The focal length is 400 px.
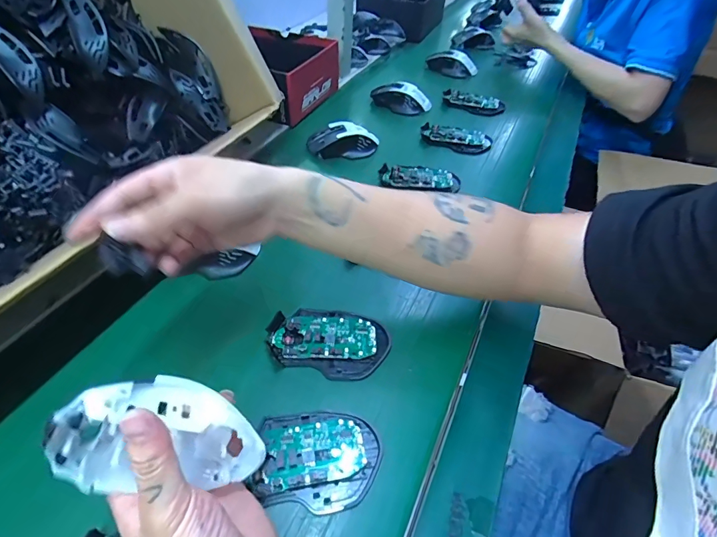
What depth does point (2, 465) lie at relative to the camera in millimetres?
347

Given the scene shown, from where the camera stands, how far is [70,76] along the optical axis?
415 millimetres

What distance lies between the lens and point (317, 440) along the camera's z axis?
0.323 m

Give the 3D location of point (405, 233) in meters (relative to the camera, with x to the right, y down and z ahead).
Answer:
(0.038, -0.028, 0.323)

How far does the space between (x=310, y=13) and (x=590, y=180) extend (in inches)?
34.60

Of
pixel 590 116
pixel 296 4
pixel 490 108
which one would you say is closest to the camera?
pixel 490 108

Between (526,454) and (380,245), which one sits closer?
(380,245)

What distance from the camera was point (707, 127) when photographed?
117.4cm

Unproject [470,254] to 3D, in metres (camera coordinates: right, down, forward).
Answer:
(0.092, -0.012, 0.331)

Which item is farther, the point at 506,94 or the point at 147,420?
the point at 506,94

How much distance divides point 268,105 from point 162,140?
0.140 m

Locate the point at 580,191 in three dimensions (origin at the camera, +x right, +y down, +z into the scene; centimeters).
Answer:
(62.6, -21.8, 114.9)

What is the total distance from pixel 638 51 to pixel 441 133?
16.29 inches

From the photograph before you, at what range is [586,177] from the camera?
1.119 meters

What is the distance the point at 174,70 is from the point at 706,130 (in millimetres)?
1426

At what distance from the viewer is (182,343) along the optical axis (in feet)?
1.464

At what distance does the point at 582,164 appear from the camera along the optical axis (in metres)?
1.088

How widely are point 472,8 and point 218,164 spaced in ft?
3.966

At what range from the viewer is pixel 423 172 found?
59.2 centimetres

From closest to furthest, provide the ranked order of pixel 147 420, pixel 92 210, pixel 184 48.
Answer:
1. pixel 147 420
2. pixel 92 210
3. pixel 184 48

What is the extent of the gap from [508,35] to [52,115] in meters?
0.885

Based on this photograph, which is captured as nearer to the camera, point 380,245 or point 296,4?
point 380,245

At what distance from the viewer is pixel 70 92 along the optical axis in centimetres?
41.2
